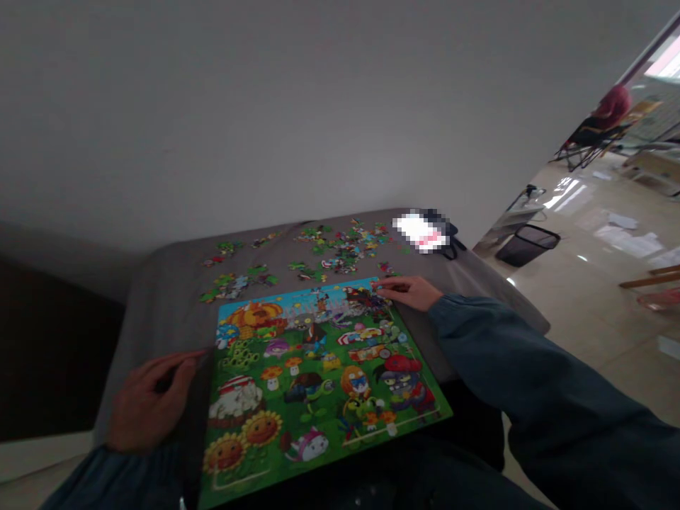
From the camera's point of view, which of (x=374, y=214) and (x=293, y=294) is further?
(x=374, y=214)

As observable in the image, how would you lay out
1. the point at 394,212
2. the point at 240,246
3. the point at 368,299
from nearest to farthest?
the point at 368,299
the point at 240,246
the point at 394,212

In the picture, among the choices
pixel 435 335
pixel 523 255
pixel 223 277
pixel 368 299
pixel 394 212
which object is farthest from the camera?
pixel 523 255

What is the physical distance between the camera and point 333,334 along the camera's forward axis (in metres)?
0.383

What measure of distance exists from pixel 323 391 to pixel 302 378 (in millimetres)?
38

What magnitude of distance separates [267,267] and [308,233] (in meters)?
0.154

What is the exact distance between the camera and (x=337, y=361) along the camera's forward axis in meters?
0.348

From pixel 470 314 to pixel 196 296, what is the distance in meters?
0.474

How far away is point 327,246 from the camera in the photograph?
0.546 m

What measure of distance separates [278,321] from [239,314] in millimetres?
70

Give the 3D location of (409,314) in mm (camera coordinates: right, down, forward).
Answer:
(128, 143, 401)

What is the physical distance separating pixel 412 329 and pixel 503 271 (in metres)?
1.404

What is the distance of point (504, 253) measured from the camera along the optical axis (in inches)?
57.80

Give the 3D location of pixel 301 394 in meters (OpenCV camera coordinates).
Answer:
(-0.051, 0.254, 0.318)

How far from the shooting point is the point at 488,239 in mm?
1951

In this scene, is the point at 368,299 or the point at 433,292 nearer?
the point at 433,292

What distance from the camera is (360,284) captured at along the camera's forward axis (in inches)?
18.16

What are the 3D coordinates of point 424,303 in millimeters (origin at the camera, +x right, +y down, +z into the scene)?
(143, 109, 367)

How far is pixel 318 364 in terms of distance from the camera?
34.7 centimetres

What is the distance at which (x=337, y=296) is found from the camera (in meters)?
0.440

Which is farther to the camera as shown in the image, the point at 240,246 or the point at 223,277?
the point at 240,246

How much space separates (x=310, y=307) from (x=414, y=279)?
0.201 metres

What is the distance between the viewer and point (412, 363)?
33.5 cm
